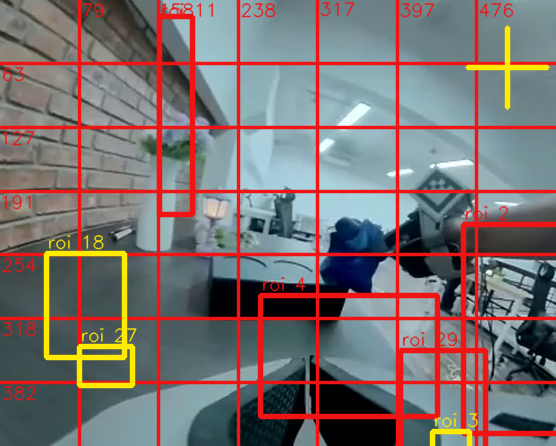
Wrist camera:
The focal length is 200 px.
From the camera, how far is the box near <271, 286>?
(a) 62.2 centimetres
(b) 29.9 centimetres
b

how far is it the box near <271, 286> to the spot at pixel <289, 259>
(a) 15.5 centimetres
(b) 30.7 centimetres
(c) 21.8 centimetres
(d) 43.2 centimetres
a

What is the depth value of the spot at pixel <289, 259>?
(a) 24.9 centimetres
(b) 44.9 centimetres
b

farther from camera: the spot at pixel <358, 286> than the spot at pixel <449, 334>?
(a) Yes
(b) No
b

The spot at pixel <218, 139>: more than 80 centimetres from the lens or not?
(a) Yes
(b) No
a

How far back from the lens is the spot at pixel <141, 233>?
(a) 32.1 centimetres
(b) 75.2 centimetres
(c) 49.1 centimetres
c

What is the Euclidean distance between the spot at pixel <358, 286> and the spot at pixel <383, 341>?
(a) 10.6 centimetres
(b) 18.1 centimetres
a

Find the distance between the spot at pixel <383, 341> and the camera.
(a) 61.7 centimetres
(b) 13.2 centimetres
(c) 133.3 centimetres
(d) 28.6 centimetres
d

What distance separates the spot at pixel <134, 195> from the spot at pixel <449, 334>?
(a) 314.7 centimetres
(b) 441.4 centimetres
a

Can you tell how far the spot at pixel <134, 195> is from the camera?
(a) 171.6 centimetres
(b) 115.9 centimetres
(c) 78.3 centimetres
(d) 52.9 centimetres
c

